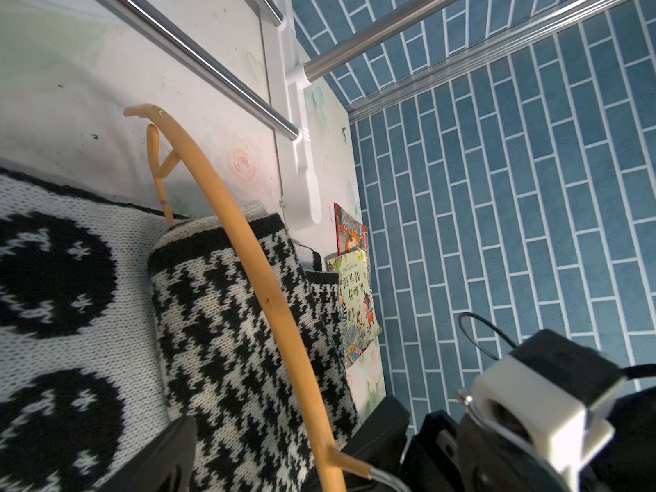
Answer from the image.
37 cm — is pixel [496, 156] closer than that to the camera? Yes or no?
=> no
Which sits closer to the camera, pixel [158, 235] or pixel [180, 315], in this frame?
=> pixel [180, 315]
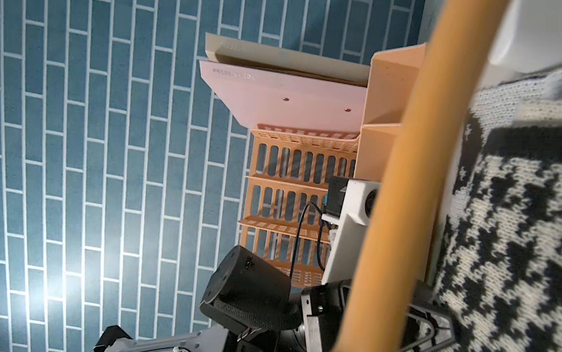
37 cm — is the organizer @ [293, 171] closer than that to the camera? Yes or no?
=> no
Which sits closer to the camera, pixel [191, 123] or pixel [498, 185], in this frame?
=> pixel [498, 185]
